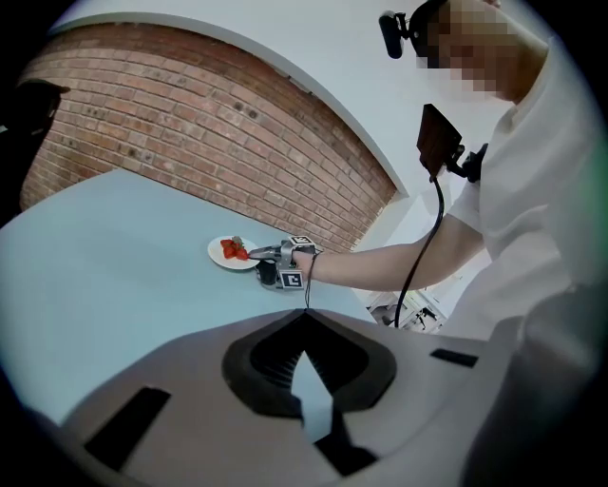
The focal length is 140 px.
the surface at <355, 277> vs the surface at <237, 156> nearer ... the surface at <355, 277>
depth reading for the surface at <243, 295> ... 324 millimetres
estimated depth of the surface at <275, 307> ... 350 millimetres
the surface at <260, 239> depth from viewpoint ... 602 millimetres
